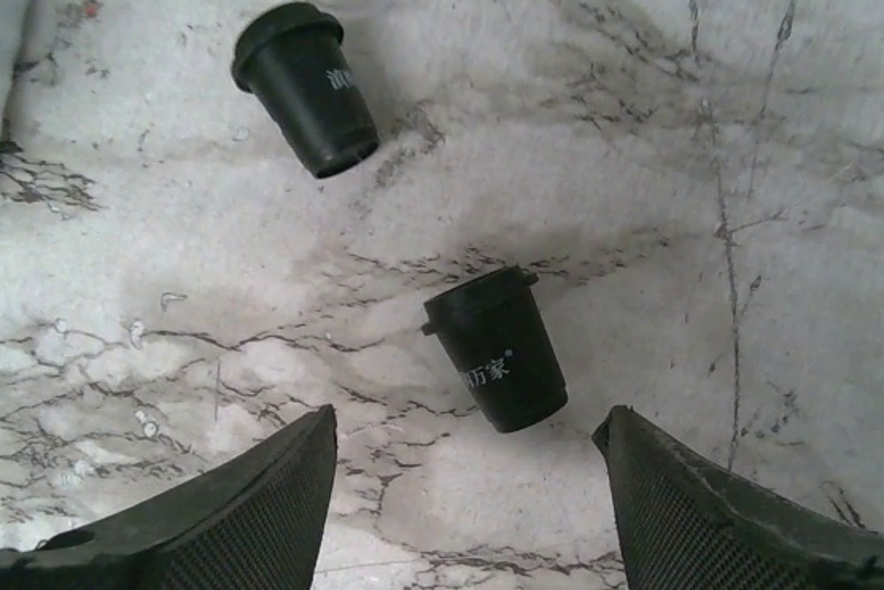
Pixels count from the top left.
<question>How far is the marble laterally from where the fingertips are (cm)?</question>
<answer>Right 8.5 centimeters.</answer>
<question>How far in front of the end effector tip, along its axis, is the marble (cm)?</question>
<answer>Approximately 9.3 centimeters.</answer>
